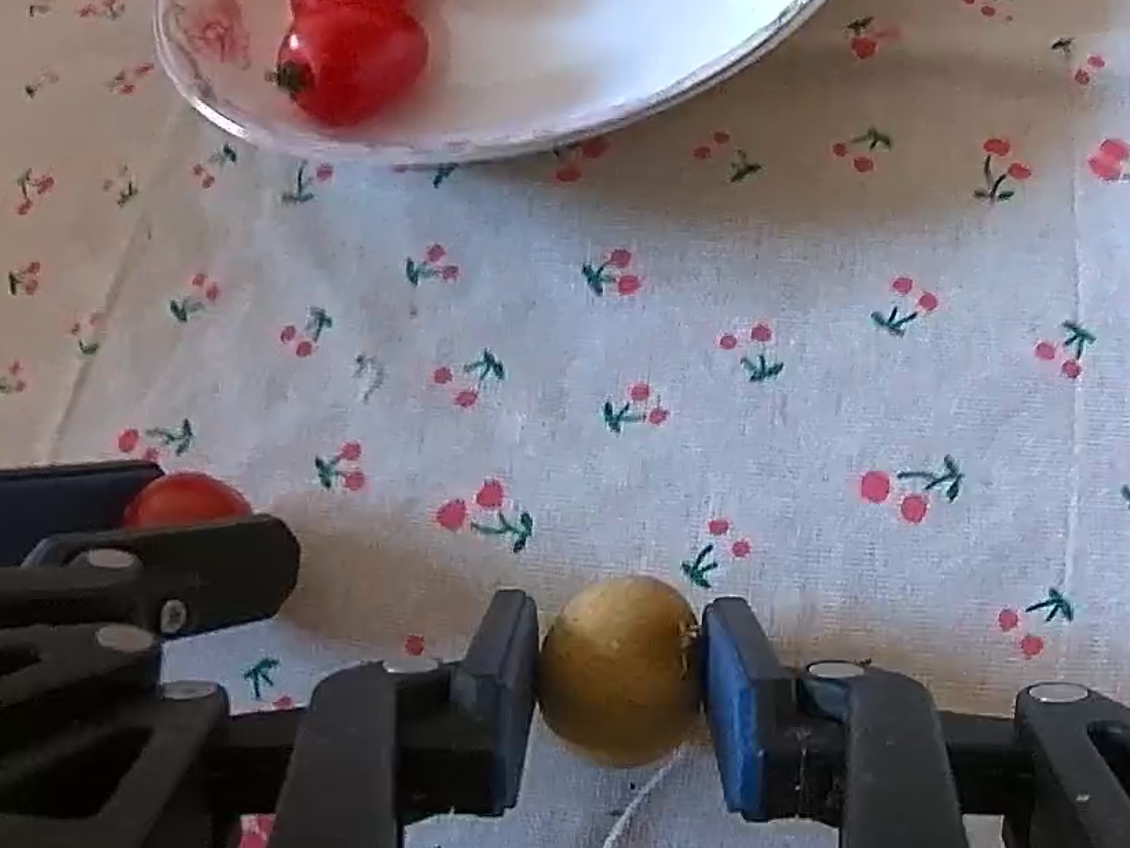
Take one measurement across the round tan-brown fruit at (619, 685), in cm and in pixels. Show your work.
Physical size ~ 2.7 cm
Opposite edges: (616, 576), (622, 765)
Size in the image = sqrt((622 - 616)**2 + (765 - 576)**2) = 189 px
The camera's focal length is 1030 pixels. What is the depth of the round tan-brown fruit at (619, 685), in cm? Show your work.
Depth = focal length * physical size / size in the image = 1030 * 2.7 / 189 = 14.7 cm
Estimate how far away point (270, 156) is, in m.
0.250
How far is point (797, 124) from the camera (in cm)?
22.6
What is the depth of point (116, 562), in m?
0.133
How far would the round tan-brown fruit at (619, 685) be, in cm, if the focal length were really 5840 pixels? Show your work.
Depth = focal length * physical size / size in the image = 5840 * 2.7 / 189 = 83.4 cm
